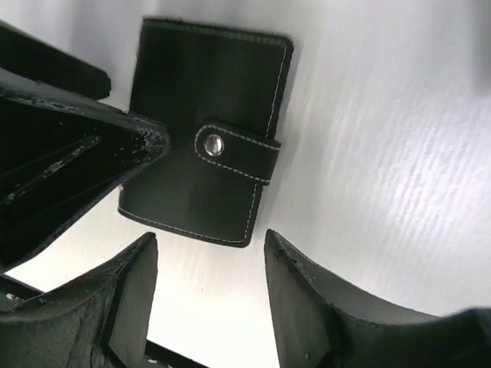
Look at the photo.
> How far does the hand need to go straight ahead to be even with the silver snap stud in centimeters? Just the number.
4.3
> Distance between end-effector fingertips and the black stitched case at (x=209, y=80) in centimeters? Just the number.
7.3
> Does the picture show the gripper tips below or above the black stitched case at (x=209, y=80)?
below
